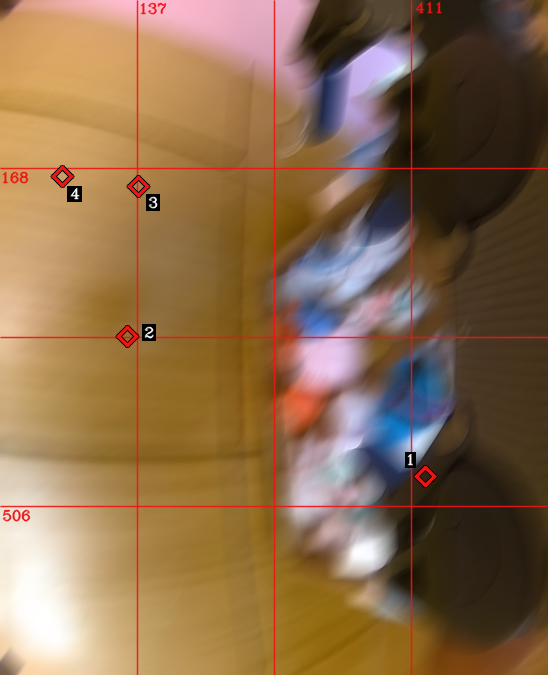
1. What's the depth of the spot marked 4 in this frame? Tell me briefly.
The camera is 211 millimeters from the spot marked 4.
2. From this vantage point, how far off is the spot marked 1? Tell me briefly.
Maybe 67 millimeters.
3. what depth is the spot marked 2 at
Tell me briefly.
Around 233 millimeters.
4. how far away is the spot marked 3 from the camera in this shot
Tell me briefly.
It's 265 millimeters away.
